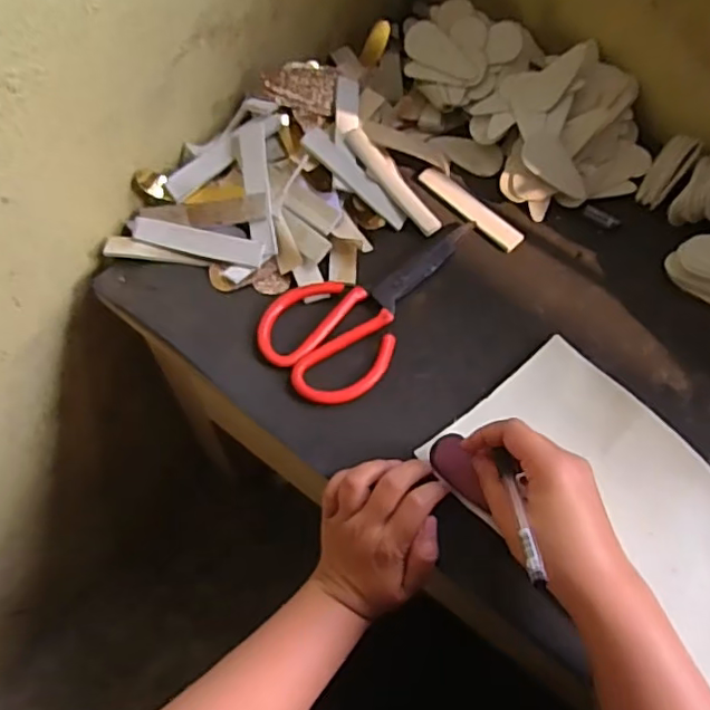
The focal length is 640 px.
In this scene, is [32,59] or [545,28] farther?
[545,28]

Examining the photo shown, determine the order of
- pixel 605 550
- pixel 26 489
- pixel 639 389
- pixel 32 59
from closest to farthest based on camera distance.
pixel 605 550
pixel 32 59
pixel 639 389
pixel 26 489

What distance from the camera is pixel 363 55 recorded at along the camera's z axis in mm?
650

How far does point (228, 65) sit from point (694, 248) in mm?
407

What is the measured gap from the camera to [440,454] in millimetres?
443

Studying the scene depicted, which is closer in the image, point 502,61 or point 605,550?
point 605,550

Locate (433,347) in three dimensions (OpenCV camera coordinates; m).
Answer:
(0.062, -0.002, 0.501)

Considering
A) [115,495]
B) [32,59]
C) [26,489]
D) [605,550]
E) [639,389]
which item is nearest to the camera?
[605,550]

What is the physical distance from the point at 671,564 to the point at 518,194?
32.6cm

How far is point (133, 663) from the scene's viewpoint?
0.817 m

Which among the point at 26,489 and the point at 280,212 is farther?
the point at 26,489

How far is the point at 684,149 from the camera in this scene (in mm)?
568

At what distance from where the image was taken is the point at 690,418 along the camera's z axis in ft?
1.570

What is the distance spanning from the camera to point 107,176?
1.658ft

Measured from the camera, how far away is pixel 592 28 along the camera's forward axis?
1.958 ft

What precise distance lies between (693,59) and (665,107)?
0.158 feet

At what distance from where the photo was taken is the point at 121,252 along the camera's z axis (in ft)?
1.731

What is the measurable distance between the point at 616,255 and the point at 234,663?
44.3 cm

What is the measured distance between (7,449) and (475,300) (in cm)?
43.2

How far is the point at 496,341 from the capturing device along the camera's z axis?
0.507 meters

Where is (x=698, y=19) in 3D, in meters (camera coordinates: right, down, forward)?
(0.273, -0.261, 0.532)

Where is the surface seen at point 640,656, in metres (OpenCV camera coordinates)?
(0.154, 0.164, 0.325)

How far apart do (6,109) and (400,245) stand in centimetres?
29.0
